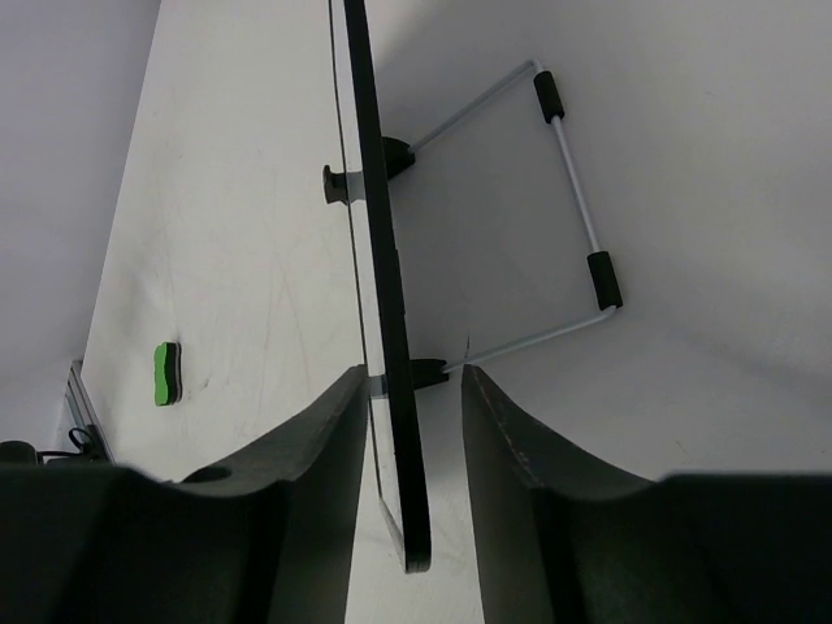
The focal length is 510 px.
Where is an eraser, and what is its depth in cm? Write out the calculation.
Pixel: (169, 351)
Edge pixels: (167, 342), (167, 404)
Apparent size = 404 - 342 = 62 px
True size: about 7.2 cm
Distance from the camera = focal length * true size / apparent size = 510 * 7.2 / 62 = 59.2 cm
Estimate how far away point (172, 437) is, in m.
0.596
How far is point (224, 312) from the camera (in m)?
0.526
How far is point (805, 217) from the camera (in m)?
0.189
